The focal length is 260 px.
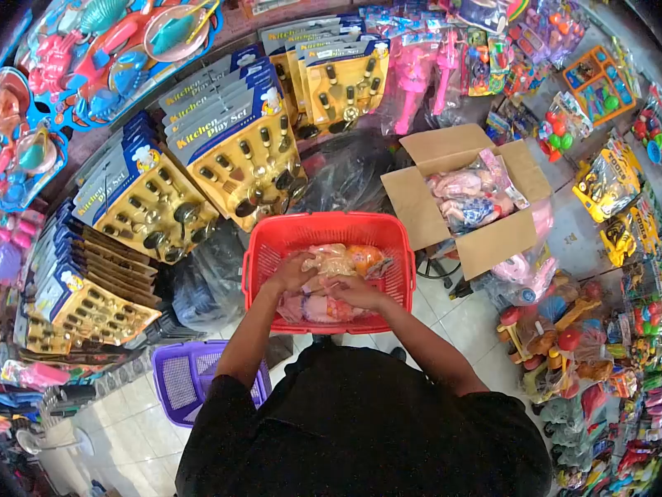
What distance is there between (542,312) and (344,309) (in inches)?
47.86

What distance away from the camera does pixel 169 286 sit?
100.5 cm

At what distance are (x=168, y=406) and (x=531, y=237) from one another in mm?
1425

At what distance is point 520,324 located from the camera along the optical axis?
3.636 feet

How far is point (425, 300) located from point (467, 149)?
924 mm

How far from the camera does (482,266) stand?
70.5 centimetres

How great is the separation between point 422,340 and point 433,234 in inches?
14.43

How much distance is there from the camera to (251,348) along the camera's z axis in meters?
0.42

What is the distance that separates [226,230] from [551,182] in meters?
1.74

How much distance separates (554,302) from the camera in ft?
3.36

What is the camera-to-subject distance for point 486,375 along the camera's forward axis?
135.0cm

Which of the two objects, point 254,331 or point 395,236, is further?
point 395,236

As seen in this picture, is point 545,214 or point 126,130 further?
point 545,214

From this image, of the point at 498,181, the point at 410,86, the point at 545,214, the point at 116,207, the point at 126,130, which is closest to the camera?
the point at 126,130

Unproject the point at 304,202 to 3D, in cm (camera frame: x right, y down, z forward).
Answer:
(-10.6, -18.4, 101.0)

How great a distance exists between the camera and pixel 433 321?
56.29 inches

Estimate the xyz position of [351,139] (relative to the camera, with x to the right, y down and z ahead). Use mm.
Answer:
(97, -523, 1141)

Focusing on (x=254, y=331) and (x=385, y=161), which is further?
(x=385, y=161)

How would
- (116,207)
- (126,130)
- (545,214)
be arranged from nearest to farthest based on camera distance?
(126,130) < (116,207) < (545,214)

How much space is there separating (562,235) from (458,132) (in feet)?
3.41

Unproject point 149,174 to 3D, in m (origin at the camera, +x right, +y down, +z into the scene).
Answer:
(-0.448, -0.185, 0.490)

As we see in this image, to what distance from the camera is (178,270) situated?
1.03 metres

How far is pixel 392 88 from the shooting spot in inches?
29.22
